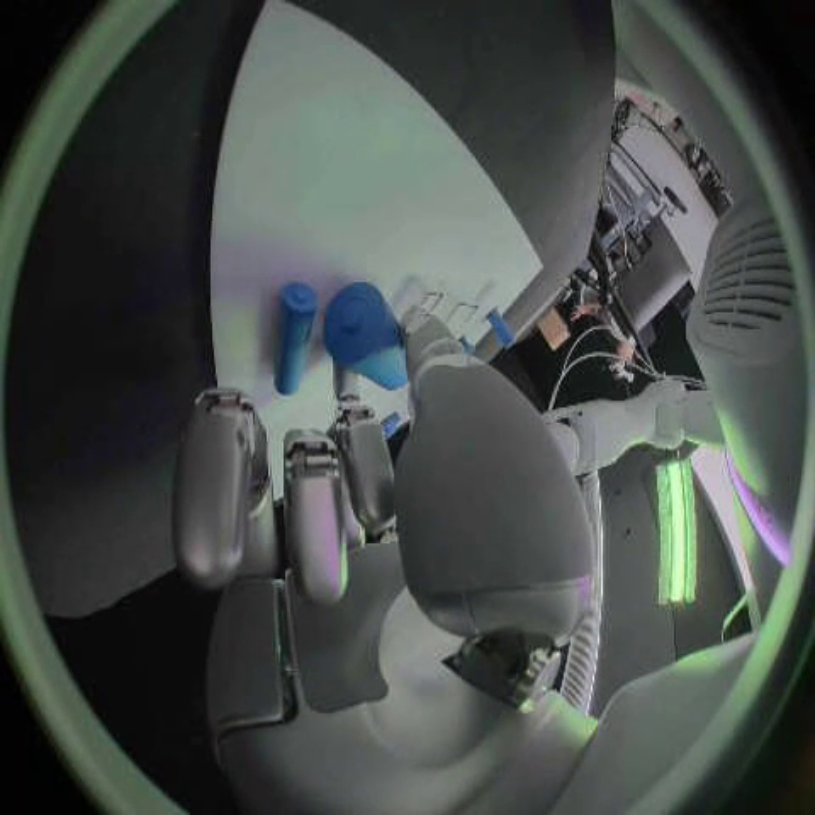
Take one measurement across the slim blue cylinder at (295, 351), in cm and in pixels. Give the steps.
Actual size ≈ 4.7 cm
Opposite edges: (292, 393), (300, 282)
Size in the image = √((300 - 292)² + (393 - 282)²) = 111 px
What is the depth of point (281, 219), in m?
0.06
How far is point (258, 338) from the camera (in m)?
0.09
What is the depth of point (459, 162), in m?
0.08
